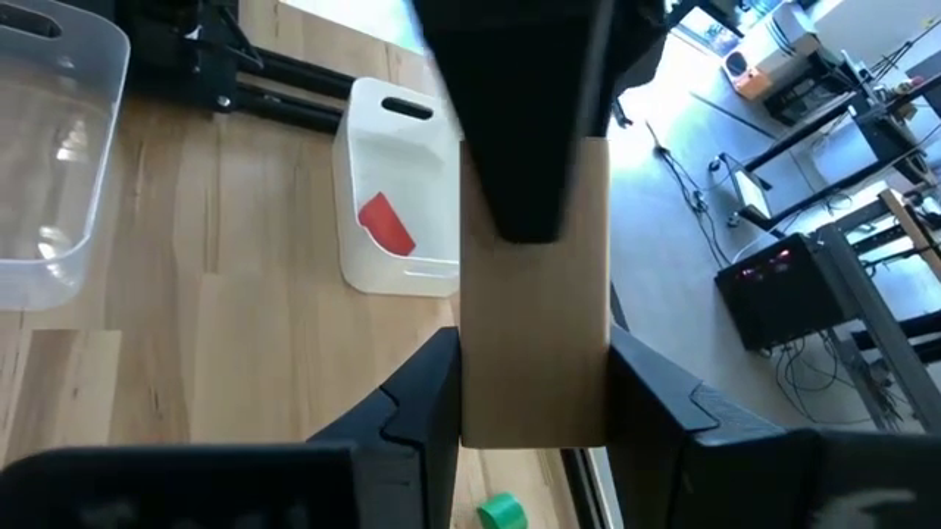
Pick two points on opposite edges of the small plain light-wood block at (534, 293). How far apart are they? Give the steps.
Real size ≈ 2.7 cm
Endpoints: (462, 293), (607, 293)
Size in pixels = 607 - 462 = 145 px
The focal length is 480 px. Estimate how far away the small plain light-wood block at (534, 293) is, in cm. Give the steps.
Distance = focal length · real size / size in pixels = 480 · 2.7 / 145 = 8.9 cm
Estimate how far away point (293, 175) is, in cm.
45.2
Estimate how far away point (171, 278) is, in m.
0.351
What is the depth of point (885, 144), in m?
3.053
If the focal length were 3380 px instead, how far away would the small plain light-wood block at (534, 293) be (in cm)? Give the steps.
Distance = focal length · real size / size in pixels = 3380 · 2.7 / 145 = 62.9 cm
